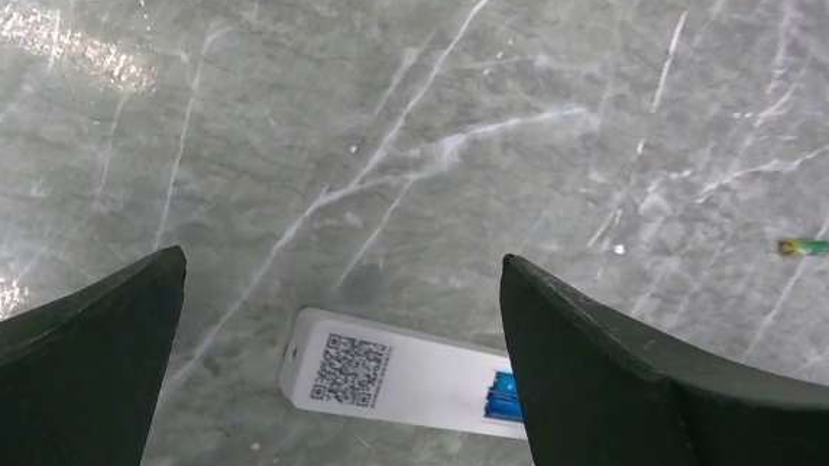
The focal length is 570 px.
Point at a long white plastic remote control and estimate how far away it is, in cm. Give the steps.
Pixel: (347, 366)
Edge pixels: (399, 422), (419, 333)
Apparent size = √((419 − 399)² + (422 − 333)²) = 91 px
True size ≈ 3.6 cm
Depth = focal length × true size ÷ apparent size = 570 × 3.6 ÷ 91 = 22.5 cm
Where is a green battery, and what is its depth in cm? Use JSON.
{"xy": [805, 245], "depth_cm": 36.5}
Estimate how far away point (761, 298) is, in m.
0.362
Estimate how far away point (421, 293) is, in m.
0.253
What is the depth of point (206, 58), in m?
0.206
